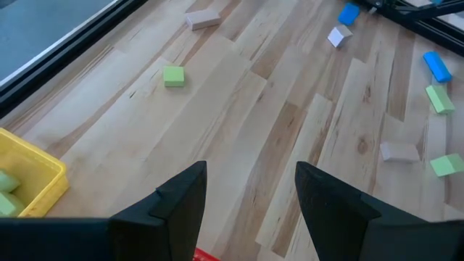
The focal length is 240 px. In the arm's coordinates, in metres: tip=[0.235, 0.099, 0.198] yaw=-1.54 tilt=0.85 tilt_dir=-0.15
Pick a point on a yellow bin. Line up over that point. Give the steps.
Yellow bin: pixel (27, 163)
Going straight down, the gripper lands at: (209, 225)
Gap right in the picture ≈ -0.222 m
Gap up in the picture ≈ 0.065 m
Picture right, in the arm's axes = (cos(yaw), sin(yaw)) = (cos(-1.54), sin(-1.54)) = (0.031, -1.000)
Picture up, in the arm's axes = (-sin(yaw), cos(yaw)) = (1.000, 0.031)
Move = gap right * picture right + gap up * picture up = -0.222 * (0.031, -1.000) + 0.065 * (1.000, 0.031) = (0.058, 0.224) m
Goal = tip + move = (0.235, 0.099) + (0.058, 0.224) = (0.293, 0.323) m
Length of the move = sqrt(0.058^2 + 0.224^2) = 0.231 m
Lined up already (within 0.02 m)? 0.231 >= 0.02, so no
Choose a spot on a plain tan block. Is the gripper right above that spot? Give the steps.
Plain tan block: pixel (204, 18)
Going straight down, the gripper lands at: (209, 225)
Gap right in the picture ≈ -0.028 m
Gap up in the picture ≈ 0.368 m
Picture right, in the arm's axes = (cos(yaw), sin(yaw)) = (cos(-1.54), sin(-1.54)) = (0.031, -1.000)
Picture up, in the arm's axes = (-sin(yaw), cos(yaw)) = (1.000, 0.031)
Move = gap right * picture right + gap up * picture up = -0.028 * (0.031, -1.000) + 0.368 * (1.000, 0.031) = (0.367, 0.039) m
Goal = tip + move = (0.235, 0.099) + (0.367, 0.039) = (0.602, 0.138) m
Length of the move = sqrt(0.367^2 + 0.039^2) = 0.369 m
Lined up (within 0.02 m)? 0.369 >= 0.02, so no
